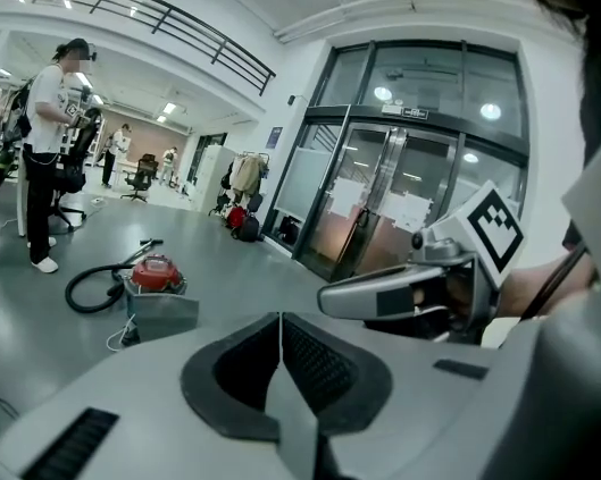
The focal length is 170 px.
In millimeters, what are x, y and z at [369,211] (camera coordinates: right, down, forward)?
(982, -390, 2340)

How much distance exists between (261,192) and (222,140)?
3.834 meters

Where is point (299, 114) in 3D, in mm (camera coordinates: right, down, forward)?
(31, -2490, 2885)

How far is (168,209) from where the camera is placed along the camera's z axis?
2.803m

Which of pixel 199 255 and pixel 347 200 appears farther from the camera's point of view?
pixel 347 200

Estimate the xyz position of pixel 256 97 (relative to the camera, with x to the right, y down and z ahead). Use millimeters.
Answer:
(-932, -3244, 3034)

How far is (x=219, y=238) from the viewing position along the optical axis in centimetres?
256.8

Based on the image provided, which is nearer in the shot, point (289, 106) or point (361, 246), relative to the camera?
point (361, 246)

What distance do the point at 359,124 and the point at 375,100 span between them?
2.065 ft

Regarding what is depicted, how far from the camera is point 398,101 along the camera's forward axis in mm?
1959

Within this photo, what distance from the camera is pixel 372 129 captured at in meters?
2.276

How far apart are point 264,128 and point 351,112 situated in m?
1.909

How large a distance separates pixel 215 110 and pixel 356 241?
4.899 metres

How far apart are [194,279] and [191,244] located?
78.5cm

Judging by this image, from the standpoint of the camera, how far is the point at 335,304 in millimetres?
150

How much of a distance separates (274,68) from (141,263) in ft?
16.699

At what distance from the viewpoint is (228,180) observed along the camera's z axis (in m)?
3.429

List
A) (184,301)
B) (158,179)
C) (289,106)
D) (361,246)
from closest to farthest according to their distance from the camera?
1. (184,301)
2. (361,246)
3. (289,106)
4. (158,179)

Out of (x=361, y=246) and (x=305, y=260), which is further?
(x=305, y=260)

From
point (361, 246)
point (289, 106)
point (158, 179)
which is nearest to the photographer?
point (361, 246)

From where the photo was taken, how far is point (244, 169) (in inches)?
108.88

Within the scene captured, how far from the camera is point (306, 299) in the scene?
195.1 cm

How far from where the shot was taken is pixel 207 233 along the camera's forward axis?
2565mm
